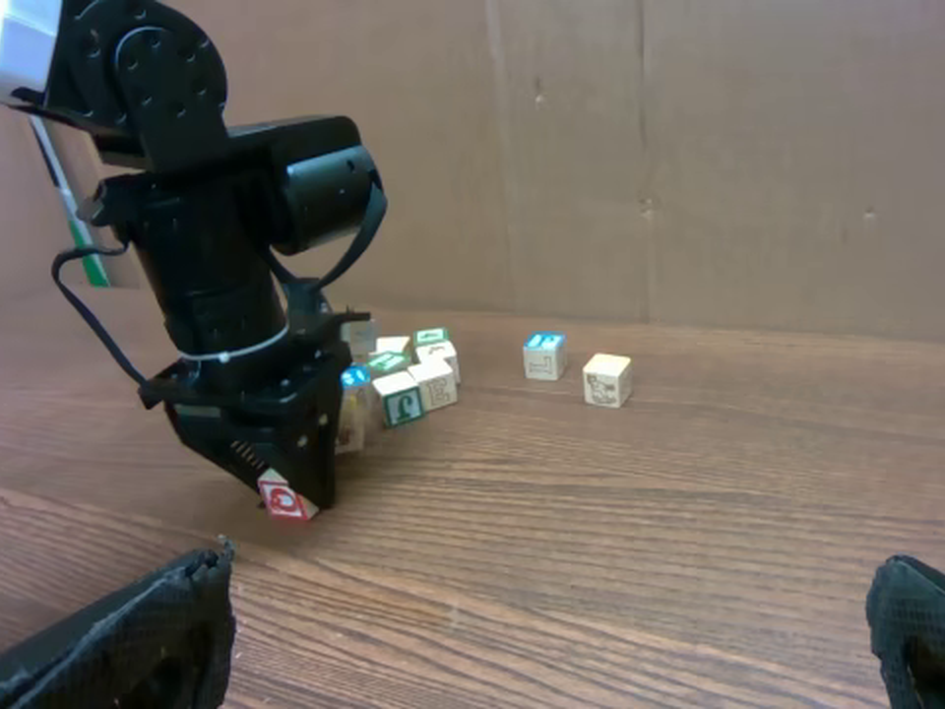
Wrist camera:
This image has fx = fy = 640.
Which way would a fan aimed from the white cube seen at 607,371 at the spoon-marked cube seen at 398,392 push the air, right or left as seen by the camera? left
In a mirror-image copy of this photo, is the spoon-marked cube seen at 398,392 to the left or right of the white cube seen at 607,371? right
